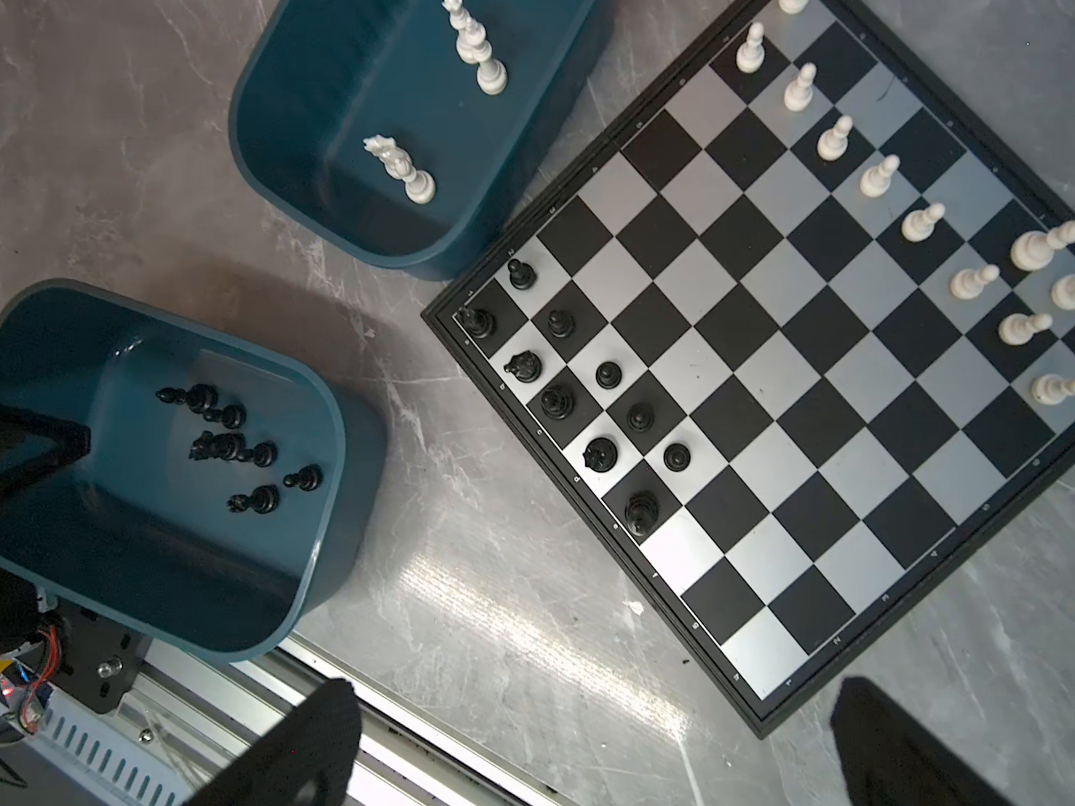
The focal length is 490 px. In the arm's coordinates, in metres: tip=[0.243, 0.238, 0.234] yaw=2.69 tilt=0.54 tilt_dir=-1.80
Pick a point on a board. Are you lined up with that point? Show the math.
Board: at (819, 394)
Going straight down, the gripper lands at: (633, 533)
Offset right in the image ≈ 0.108 m
Offset up in the image ≈ 0.077 m
Image right, in the arm's axes = (cos(yaw), sin(yaw)) = (cos(2.69), sin(2.69)) = (-0.900, 0.436)
Image up, in the arm's axes = (-sin(yaw), cos(yaw)) = (-0.436, -0.900)
Move = offset right × image right + offset up × image up = 0.108 × (-0.900, 0.436) + 0.077 × (-0.436, -0.900) = (-0.131, -0.022) m
New position = tip + move = (0.243, 0.238) + (-0.131, -0.022) = (0.112, 0.216) m
Length of the move = √((-0.131)² + (-0.022)²) = 0.133 m
Lined up (within 0.02 m)? 0.133 ≥ 0.02, so no
